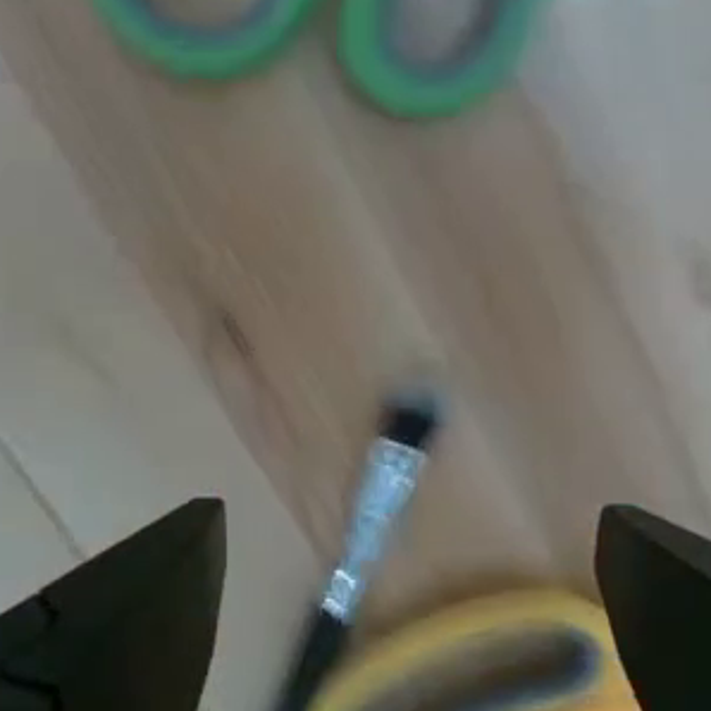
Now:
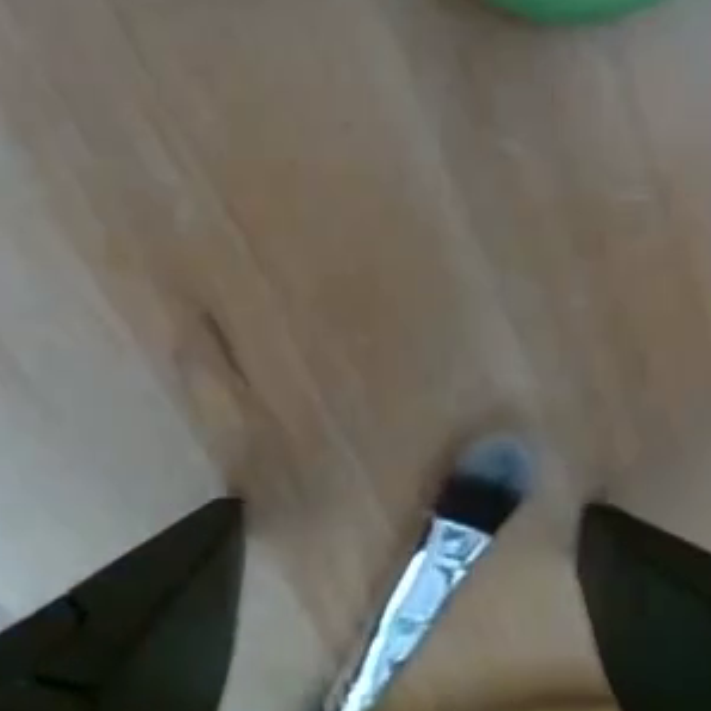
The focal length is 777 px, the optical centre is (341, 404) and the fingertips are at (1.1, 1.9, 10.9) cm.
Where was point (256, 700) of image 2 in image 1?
[266, 608]
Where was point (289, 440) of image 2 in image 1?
[284, 402]
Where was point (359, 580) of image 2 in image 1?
[337, 499]
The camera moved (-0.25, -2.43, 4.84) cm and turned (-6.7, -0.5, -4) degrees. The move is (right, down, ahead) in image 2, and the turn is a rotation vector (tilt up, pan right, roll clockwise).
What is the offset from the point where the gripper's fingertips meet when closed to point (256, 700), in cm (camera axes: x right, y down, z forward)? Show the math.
Match in image 1: (266, 608)
Lens distortion: small
Corrected for the turn = (266, 608) rotated by (6.7, 0.5, 4) degrees = (264, 508)
Parallax in y = 508 - 700 = -192 px
Pixels from centre = 508 - 404 = 104 px
Depth = (focal length * move down - pixels from centre * move ahead) / parallax = (777 * (-2.43) - 104 * 4.84) / (-192) = (-1888.11 - 503.36) / (-192) = -2391.47 / (-192) = 12.5 cm
Right of the camera = (x - centre x) * depth / focal length = (256 - 341) * 12.5 / 777 = -1.4 cm
Down from the camera = (y - centre y) * depth / focal length = (700 - 404) * 12.5 / 777 = 4.8 cm
Offset = (right, down, depth) - fingertips = (-1.4, 4.8, 12.5) - (1.1, 1.9, 10.9) = (-2.5, 2.9, 1.6) cm
Between the fingers? no
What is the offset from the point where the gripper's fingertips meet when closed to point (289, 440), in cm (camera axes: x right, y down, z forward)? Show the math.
Match in image 1: (284, 402)
Lens distortion: small
Corrected for the turn = (284, 402) rotated by (6.7, 0.5, 4) degrees = (294, 307)
Parallax in y = 307 - 440 = -133 px
Pixels from centre = 307 - 404 = -97 px
Depth = (focal length * move down - pixels from centre * move ahead) / parallax = (777 * (-2.43) - (-97) * 4.84) / (-133) = (-1888.11 - (-469.48)) / (-133) = -1418.63 / (-133) = 10.7 cm
Right of the camera = (x - centre x) * depth / focal length = (289 - 341) * 10.7 / 777 = -0.7 cm
Down from the camera = (y - centre y) * depth / focal length = (440 - 404) * 10.7 / 777 = 0.5 cm
Offset = (right, down, depth) - fingertips = (-0.7, 0.5, 10.7) - (1.1, 1.9, 10.9) = (-1.8, -1.4, -0.2) cm
Between the fingers? maybe
